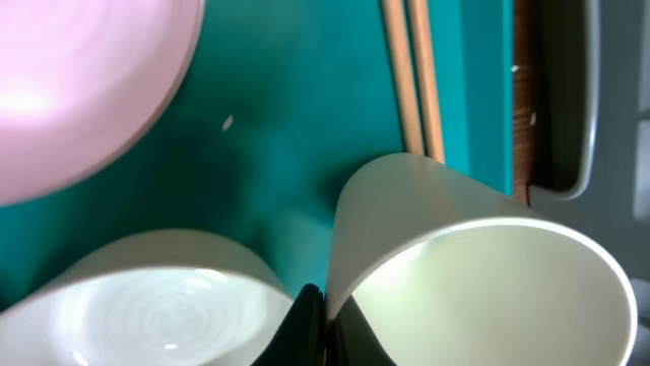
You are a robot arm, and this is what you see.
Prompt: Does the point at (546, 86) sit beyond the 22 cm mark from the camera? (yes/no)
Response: No

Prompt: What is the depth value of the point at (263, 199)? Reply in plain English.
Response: The point at (263, 199) has a depth from the camera of 14.5 cm.

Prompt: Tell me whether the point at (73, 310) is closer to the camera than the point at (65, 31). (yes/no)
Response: No

